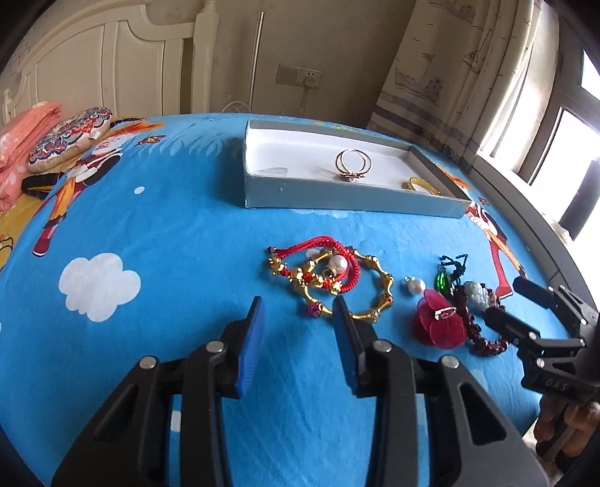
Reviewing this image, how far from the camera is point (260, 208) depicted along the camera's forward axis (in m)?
0.203

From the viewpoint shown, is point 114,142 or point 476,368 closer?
point 476,368

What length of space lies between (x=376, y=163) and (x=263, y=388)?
12.80 inches

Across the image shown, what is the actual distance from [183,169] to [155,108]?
31.17 inches

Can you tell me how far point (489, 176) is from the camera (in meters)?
0.381

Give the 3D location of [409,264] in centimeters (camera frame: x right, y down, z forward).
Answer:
(9.7, 1.5, 18.8)

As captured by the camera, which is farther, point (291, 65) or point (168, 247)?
point (291, 65)

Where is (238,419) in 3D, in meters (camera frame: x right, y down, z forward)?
(-0.031, 0.088, 0.091)

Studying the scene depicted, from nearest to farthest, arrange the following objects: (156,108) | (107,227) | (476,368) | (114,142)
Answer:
(476,368) < (107,227) < (114,142) < (156,108)

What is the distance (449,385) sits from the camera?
51mm

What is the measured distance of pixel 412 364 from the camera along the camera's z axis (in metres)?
0.062

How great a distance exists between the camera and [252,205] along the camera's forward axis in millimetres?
197

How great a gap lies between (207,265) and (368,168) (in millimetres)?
250

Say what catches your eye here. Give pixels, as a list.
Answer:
- gold bamboo-style bangle [356,292]
- red cord bracelet [322,262]

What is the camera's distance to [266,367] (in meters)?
0.114

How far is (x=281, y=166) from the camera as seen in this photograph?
0.257 meters

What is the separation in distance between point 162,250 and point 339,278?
133 mm

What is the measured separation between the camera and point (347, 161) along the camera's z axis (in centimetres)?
30.3
